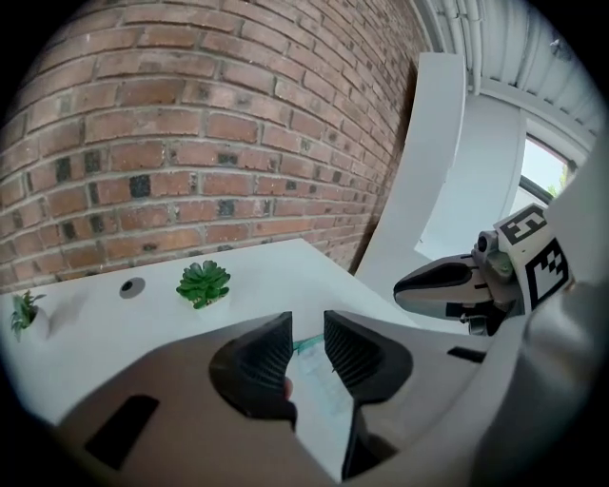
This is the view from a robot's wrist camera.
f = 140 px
Question: I need to know which of the surface at x=309, y=312 and the surface at x=212, y=325 is farther from the camera.
Answer: surface at x=309, y=312

Question: Would you say the surface at x=420, y=178 is behind the surface at x=280, y=228, depth-wise, from the camera's view? Yes or no?
Answer: yes

Question: Report the depth value at the surface at x=378, y=204. Give it in mm. Digits only.
Answer: 817

